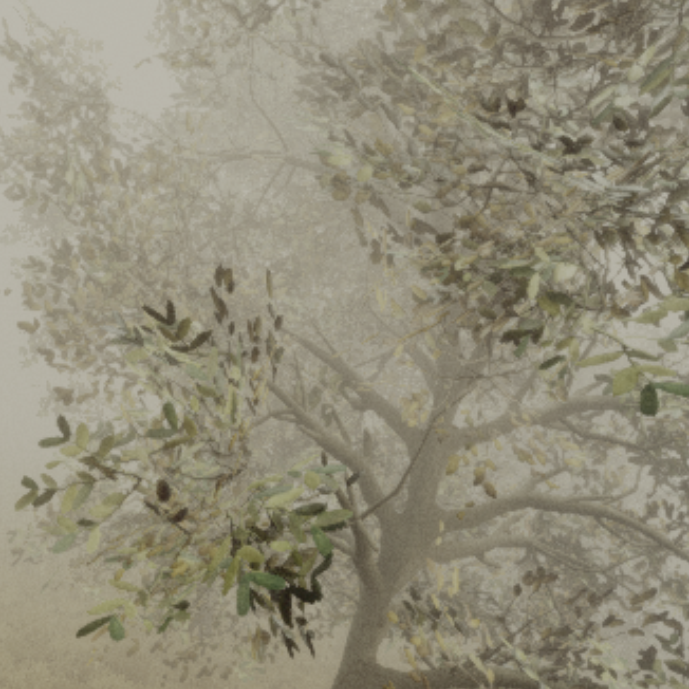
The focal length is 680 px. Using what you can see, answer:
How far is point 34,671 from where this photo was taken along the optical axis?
408 inches

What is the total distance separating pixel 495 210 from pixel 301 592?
8.45ft

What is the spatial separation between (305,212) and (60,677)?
850 cm

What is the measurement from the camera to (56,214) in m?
14.0

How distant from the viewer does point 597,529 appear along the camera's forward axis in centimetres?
1034

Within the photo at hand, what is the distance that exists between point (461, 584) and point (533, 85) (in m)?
8.67

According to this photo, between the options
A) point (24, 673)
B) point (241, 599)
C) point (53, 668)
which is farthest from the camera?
point (53, 668)

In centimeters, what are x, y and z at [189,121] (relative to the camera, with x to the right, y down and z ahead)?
(-182, -259, 760)

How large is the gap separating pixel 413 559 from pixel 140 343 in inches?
223

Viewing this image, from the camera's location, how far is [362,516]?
22.1 ft

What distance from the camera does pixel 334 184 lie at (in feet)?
18.3

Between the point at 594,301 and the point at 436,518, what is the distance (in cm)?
376

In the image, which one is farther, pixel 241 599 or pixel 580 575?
pixel 580 575

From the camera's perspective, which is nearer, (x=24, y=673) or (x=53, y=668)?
(x=24, y=673)

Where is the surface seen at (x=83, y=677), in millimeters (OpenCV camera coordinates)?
(-4690, 5902, 11972)

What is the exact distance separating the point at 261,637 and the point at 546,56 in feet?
15.4

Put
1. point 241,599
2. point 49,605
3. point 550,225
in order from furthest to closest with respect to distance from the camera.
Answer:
1. point 49,605
2. point 550,225
3. point 241,599

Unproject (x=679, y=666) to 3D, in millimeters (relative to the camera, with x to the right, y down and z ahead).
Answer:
(3575, 3455, 7740)

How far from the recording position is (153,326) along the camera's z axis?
472 centimetres
